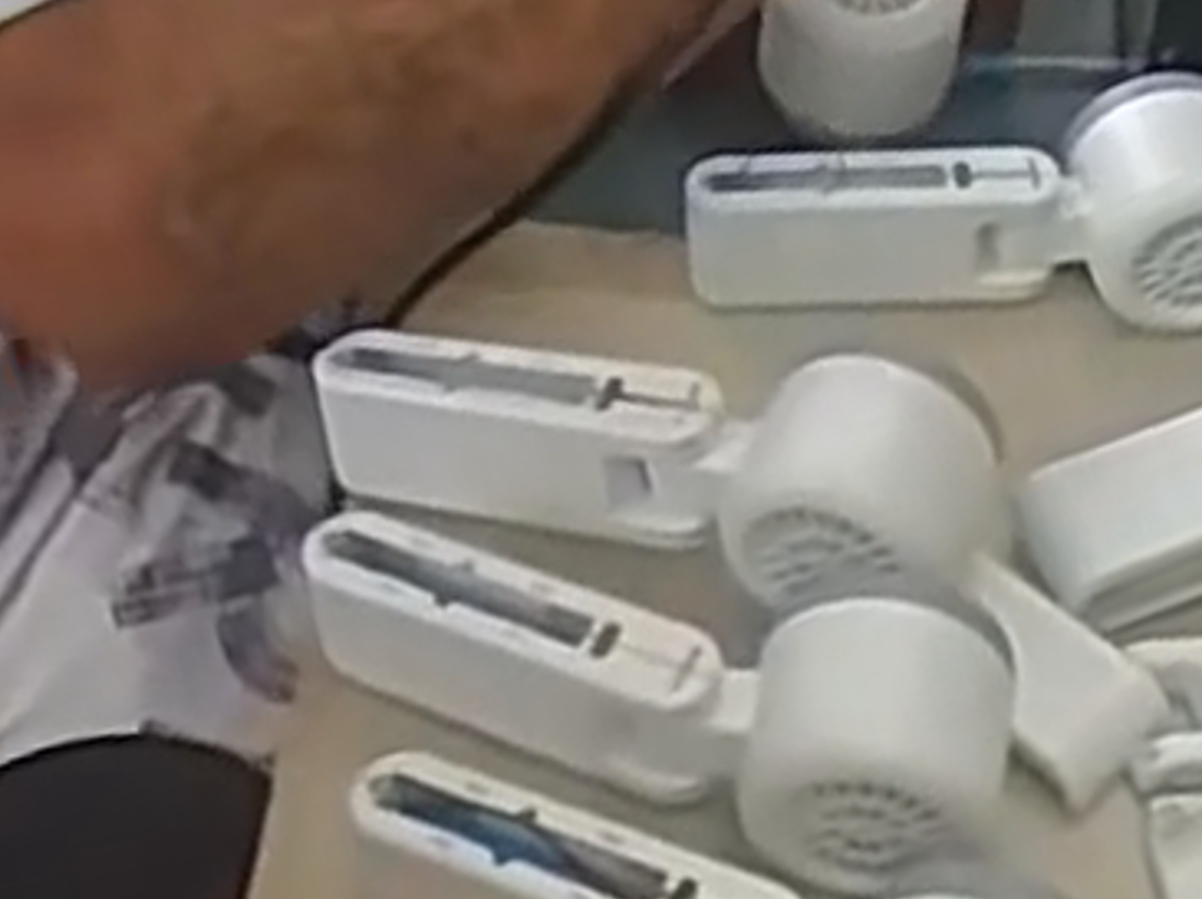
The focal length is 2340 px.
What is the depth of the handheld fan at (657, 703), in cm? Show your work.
Opposite edges: (321, 648), (1010, 762)
Physical size ≈ 16.0 cm
Size in pixels = √((1010 - 321)² + (762 - 648)²) = 698 px
Distance = focal length · physical size / size in pixels = 2340 · 16.0 / 698 = 53.6 cm
